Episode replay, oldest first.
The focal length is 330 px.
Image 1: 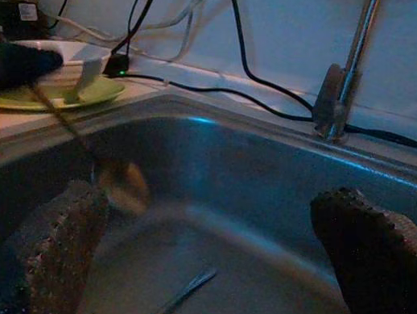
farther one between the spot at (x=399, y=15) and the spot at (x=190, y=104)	The spot at (x=190, y=104)
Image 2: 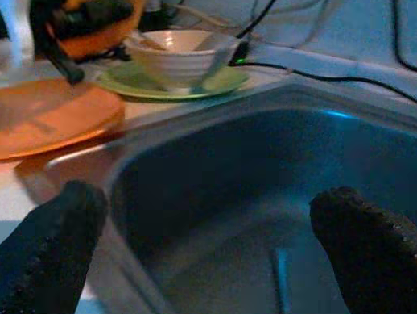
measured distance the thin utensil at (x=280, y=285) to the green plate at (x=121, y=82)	36 cm
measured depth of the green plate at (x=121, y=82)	48 cm
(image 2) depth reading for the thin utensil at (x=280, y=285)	39 cm
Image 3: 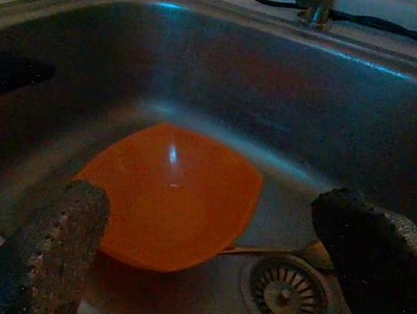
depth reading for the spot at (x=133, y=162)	37 cm
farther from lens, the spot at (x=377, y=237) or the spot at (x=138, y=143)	The spot at (x=138, y=143)
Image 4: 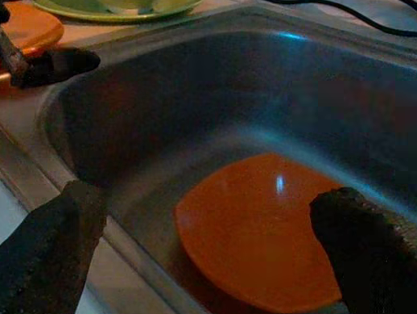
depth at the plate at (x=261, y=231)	36 cm
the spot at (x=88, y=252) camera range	9 cm
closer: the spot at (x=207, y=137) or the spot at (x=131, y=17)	The spot at (x=131, y=17)
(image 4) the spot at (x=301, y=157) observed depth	45 cm
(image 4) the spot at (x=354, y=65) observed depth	38 cm
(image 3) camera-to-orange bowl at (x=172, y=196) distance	38 cm
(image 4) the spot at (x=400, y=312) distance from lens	7 cm
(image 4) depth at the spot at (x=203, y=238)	32 cm
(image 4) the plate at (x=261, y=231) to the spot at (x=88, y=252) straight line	30 cm
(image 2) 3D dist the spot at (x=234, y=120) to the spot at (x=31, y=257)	36 cm
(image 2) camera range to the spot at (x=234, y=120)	41 cm
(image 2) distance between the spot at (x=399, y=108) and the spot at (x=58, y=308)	47 cm
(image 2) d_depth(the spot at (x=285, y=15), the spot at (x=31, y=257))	49 cm
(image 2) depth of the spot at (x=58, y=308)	7 cm
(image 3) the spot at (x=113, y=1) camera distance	39 cm
